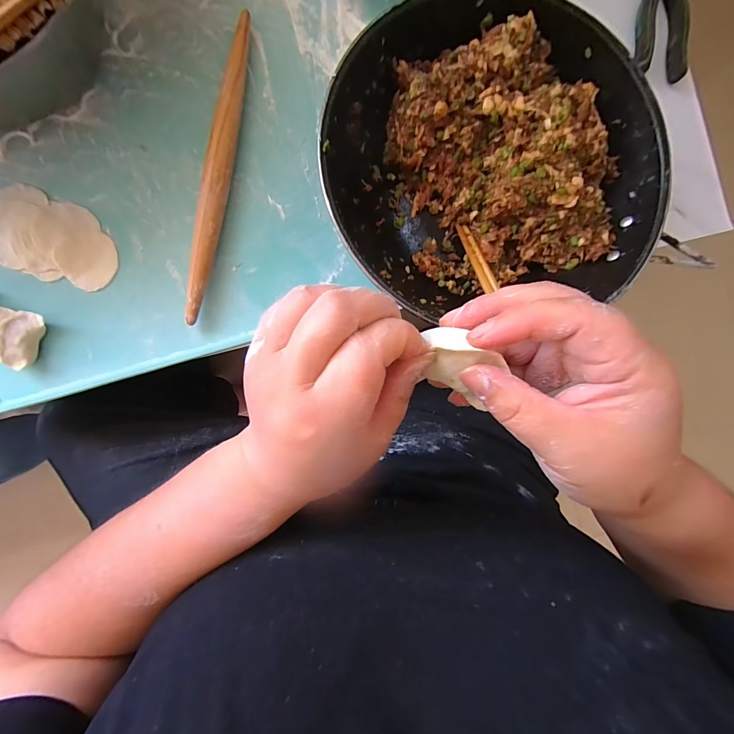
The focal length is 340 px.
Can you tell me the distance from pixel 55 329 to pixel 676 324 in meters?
2.358

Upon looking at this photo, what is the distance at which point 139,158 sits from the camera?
364 mm

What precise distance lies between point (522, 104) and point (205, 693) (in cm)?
46.9

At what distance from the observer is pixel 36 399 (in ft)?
1.120

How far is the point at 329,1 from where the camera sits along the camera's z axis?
39.6 centimetres

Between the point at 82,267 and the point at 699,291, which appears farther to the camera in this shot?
the point at 699,291

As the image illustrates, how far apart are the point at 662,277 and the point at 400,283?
6.505 ft

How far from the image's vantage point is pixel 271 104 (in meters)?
0.383

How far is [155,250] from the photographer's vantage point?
361 mm

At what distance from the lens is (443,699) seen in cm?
13.8

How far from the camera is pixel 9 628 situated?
0.185 m

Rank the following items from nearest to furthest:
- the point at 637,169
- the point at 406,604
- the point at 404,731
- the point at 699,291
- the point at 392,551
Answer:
the point at 404,731
the point at 406,604
the point at 392,551
the point at 637,169
the point at 699,291

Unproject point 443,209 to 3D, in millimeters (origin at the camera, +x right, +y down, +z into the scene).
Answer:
(84, -172, 390)

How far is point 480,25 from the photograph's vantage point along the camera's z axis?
34.0 centimetres

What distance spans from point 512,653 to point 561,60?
0.493 metres

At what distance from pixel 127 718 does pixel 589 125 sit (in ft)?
1.725

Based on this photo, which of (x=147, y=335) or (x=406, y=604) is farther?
(x=147, y=335)

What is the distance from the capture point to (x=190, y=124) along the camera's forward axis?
1.204 feet

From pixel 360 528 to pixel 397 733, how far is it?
89 mm

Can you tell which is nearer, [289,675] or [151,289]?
[289,675]

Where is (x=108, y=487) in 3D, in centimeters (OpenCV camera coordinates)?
(-29.3, 13.8, 37.8)

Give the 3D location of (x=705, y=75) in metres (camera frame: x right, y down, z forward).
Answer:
(1.361, -1.168, 1.470)

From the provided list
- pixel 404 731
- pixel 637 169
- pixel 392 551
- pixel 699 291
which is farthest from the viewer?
pixel 699 291
